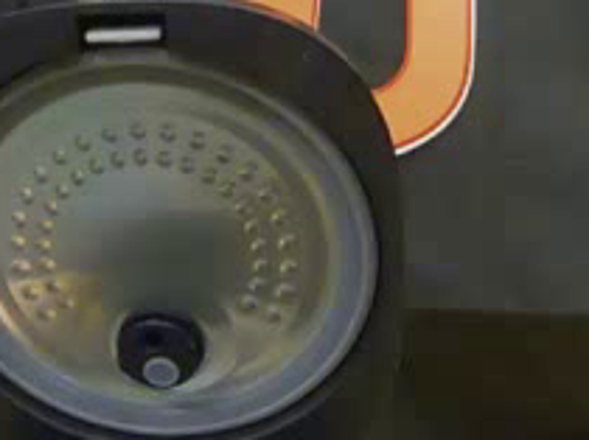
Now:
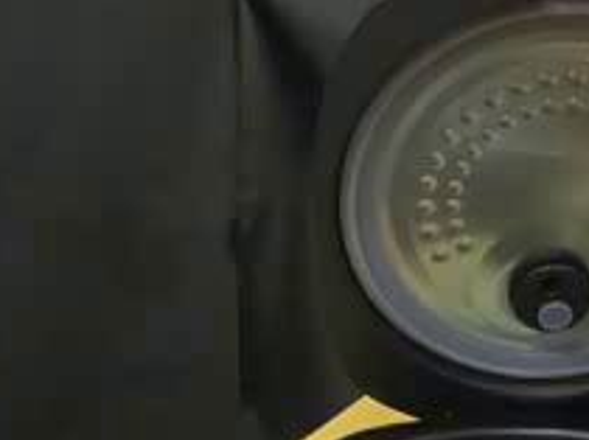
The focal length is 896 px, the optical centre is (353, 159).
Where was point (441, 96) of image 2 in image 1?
[11, 156]
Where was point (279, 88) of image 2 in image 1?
hidden
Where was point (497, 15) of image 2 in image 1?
[40, 72]
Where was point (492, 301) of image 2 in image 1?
[105, 360]
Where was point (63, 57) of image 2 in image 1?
out of view
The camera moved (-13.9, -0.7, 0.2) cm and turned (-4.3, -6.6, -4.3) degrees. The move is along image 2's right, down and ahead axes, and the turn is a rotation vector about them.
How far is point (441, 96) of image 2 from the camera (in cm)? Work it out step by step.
Same point in image 1: (11, 156)
Lens distortion: too large to triangulate
Estimated depth ≈ 37.5 cm
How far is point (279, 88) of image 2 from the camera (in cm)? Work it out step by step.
Same point in image 1: hidden, so can't triangulate
Estimated depth ≈ 104.1 cm
